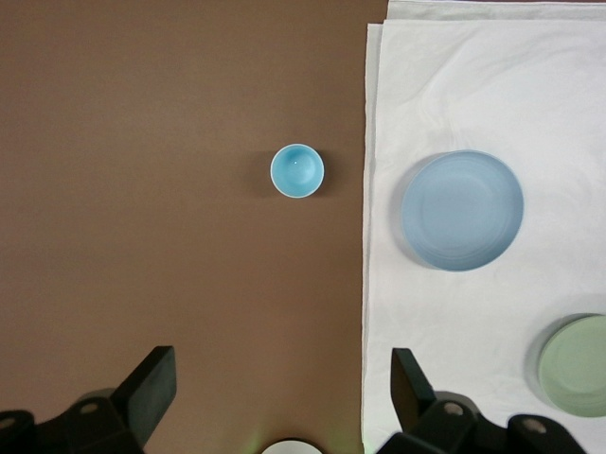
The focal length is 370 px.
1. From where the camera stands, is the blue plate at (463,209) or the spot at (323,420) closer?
Of the blue plate at (463,209) and the spot at (323,420), the lower depth value goes to the blue plate at (463,209).
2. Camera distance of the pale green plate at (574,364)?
The depth at the pale green plate at (574,364) is 25.7 in.
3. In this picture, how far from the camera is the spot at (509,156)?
The spot at (509,156) lies at roughly 23.2 in from the camera.
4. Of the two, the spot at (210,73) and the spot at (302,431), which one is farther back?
For the spot at (210,73) versus the spot at (302,431), the deeper object is the spot at (302,431).
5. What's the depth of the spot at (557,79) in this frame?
The distance from the camera to the spot at (557,79) comes out to 22.3 in.
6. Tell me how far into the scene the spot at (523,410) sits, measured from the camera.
From the lens, the spot at (523,410) is about 26.6 in away.
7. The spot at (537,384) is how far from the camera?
The image puts the spot at (537,384) at a depth of 26.2 in.
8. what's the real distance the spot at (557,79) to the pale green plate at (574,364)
The estimated distance from the pale green plate at (574,364) to the spot at (557,79) is 19.3 in.
